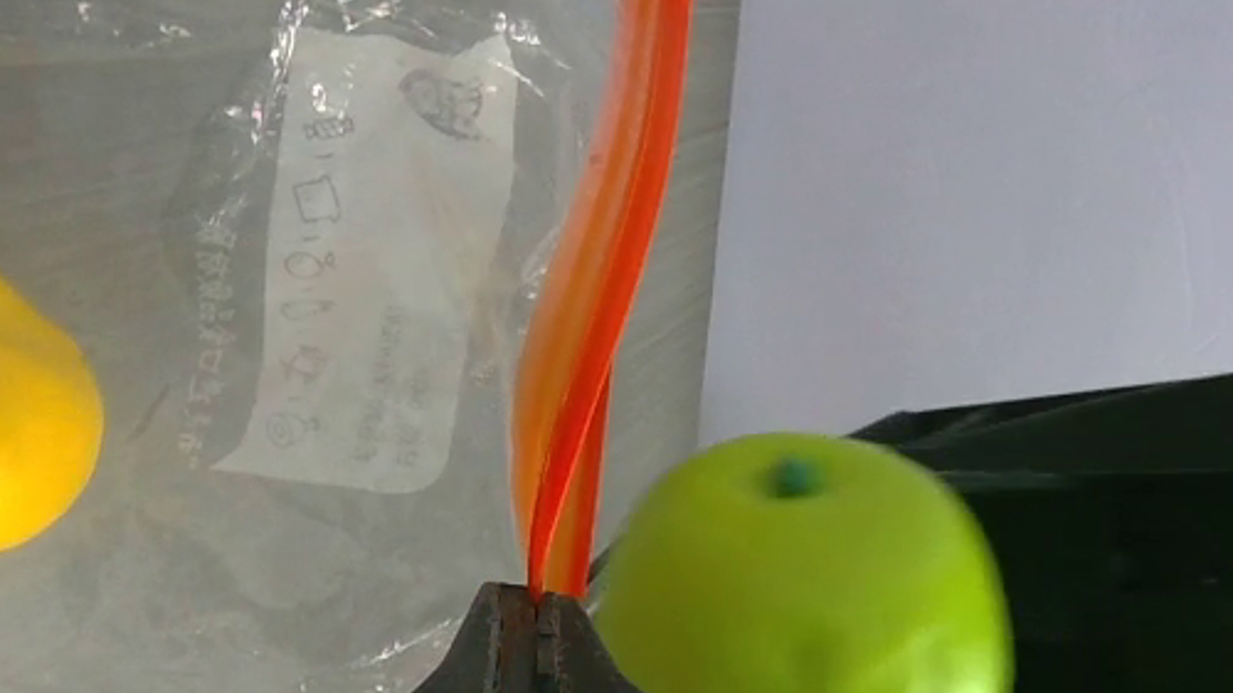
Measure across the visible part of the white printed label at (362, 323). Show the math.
True size ≈ 19.5 cm
Endpoints: (333, 485), (414, 48)
Size in pixels = √((414 − 333)² + (485 − 48)²) = 444 px
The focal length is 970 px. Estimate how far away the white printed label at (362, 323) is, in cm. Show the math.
Distance from the camera = focal length × true size ÷ size in pixels = 970 × 19.5 ÷ 444 = 42.6 cm
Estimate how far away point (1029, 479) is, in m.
0.21
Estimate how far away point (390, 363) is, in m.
0.46
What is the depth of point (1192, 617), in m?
0.21
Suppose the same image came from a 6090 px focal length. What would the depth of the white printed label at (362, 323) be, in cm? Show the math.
Distance from the camera = focal length × true size ÷ size in pixels = 6090 × 19.5 ÷ 444 = 267.5 cm
